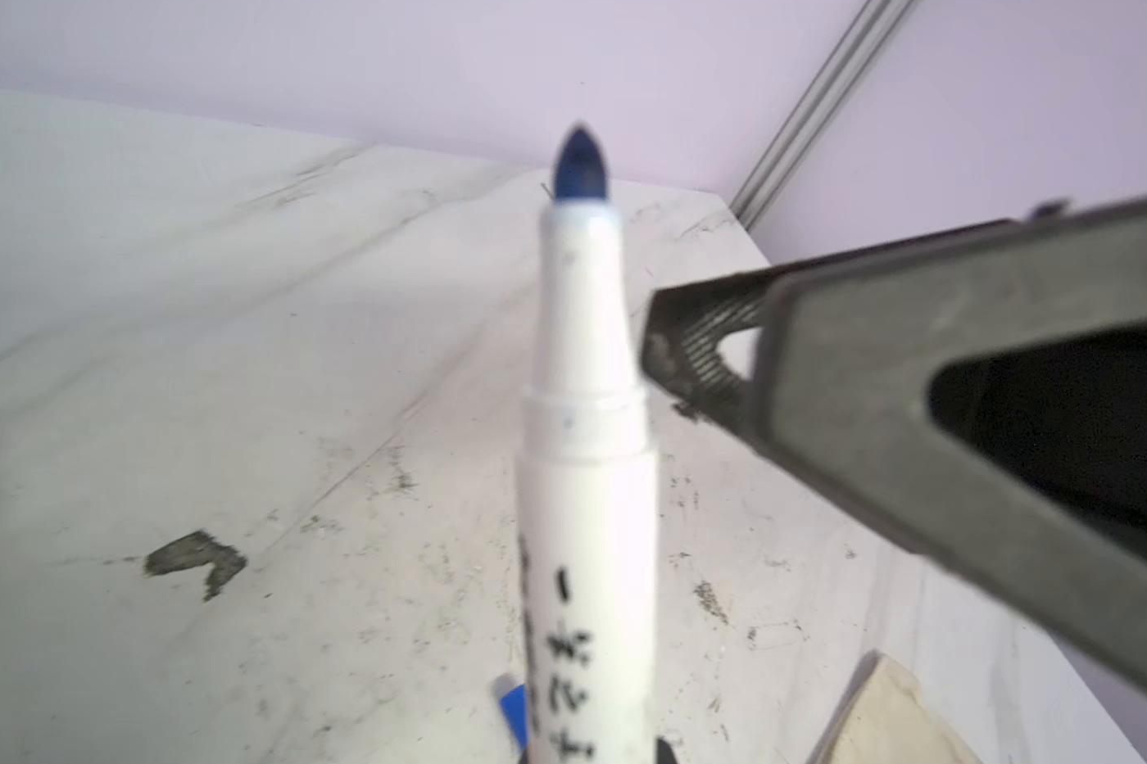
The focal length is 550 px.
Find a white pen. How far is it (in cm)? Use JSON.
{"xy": [590, 459], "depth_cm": 5.2}
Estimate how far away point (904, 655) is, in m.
0.390
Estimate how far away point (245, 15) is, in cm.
31.4
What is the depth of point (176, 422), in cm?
24.2
